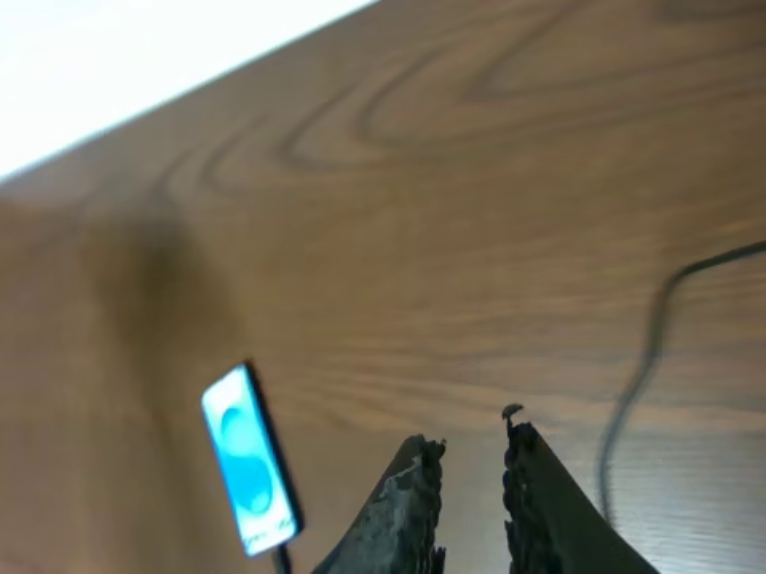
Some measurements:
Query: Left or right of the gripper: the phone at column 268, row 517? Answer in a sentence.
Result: The lateral correction needed for the phone at column 268, row 517 is to the left.
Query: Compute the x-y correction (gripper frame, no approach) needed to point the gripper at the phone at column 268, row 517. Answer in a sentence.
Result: The alignment correction needed for the phone at column 268, row 517 in the gripper frame is 0.161 m left and 0.296 m down.
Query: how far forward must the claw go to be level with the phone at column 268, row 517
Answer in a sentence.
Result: Moving straight along its axis, the tool tip reaches the level of the phone at column 268, row 517 after 0.248 m.
